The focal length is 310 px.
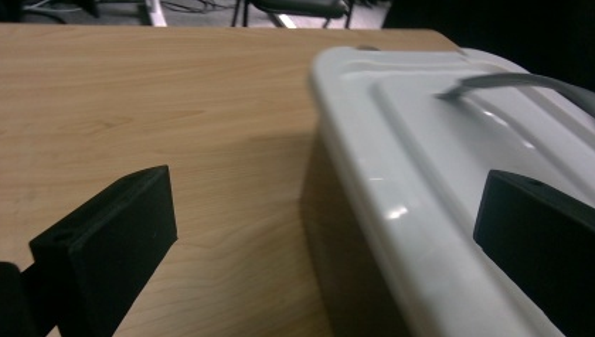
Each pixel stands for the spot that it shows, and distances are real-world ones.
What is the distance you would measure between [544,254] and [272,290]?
0.611 feet

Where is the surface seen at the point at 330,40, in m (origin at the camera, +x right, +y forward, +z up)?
(0.057, 0.533, 0.222)

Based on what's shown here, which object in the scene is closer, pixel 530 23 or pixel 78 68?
pixel 78 68

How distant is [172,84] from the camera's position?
35.9cm

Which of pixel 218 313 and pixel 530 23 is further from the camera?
pixel 530 23

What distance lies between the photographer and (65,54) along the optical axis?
35.6 cm

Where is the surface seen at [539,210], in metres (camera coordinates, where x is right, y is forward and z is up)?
(0.056, 0.071, -0.010)

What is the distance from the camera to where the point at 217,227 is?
0.250 m

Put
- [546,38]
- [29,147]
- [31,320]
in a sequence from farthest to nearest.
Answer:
[546,38] → [29,147] → [31,320]

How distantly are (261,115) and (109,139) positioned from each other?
0.155m

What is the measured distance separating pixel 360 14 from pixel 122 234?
1911 mm

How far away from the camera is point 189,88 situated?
36.0 centimetres

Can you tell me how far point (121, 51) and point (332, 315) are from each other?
388 millimetres

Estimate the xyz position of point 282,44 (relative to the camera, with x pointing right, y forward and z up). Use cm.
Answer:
(-2.4, 48.5, 19.6)

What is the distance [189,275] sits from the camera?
220 mm

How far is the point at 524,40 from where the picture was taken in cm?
113.3

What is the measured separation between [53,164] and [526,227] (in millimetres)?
318

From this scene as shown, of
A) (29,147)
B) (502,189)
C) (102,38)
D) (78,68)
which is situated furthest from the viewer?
(102,38)

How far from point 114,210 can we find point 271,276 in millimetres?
184

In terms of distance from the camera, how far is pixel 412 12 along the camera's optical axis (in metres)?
1.464

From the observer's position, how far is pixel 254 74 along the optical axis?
1.346 ft

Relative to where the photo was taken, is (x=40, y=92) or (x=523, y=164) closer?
(x=523, y=164)

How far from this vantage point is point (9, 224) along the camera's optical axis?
0.709 feet
